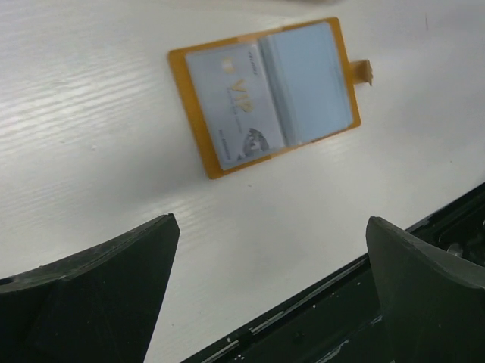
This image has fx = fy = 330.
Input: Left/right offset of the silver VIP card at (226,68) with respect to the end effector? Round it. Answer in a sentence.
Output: Compared with the fingertips, the silver VIP card at (226,68) sits off to the side by 0.04 m left.
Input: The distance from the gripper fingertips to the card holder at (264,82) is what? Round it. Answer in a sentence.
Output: From the end effector fingertips to the card holder at (264,82) it is 0.16 m.
